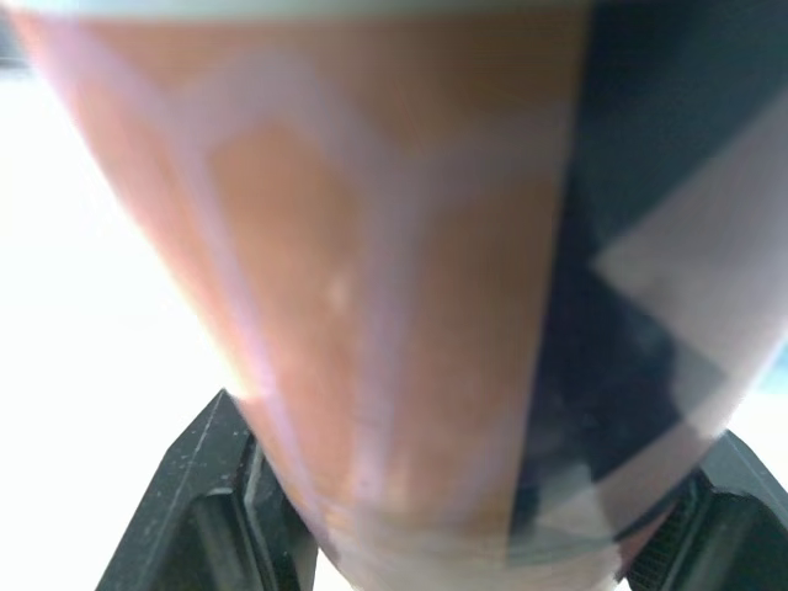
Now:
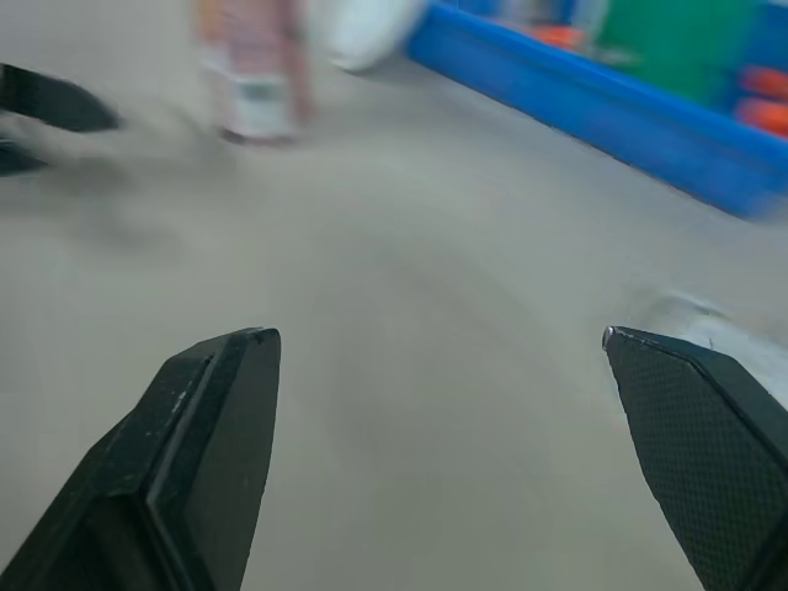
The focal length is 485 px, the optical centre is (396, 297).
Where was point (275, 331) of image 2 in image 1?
on the gripper
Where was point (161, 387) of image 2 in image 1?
on the gripper
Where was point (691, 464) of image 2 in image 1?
on the gripper
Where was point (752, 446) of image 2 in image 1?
on the gripper
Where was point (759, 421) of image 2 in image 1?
on the gripper
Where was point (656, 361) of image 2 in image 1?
on the gripper
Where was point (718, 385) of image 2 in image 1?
on the gripper
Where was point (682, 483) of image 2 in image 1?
on the gripper
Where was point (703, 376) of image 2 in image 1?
on the gripper
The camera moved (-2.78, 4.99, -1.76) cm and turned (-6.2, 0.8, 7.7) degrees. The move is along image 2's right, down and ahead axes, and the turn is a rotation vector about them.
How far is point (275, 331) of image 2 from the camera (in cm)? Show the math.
In image 1: it moves with the camera, so can't triangulate
Estimated depth ~ 9.7 cm
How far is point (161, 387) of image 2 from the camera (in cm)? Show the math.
In image 1: it moves with the camera, so can't triangulate
Estimated depth ~ 6.7 cm
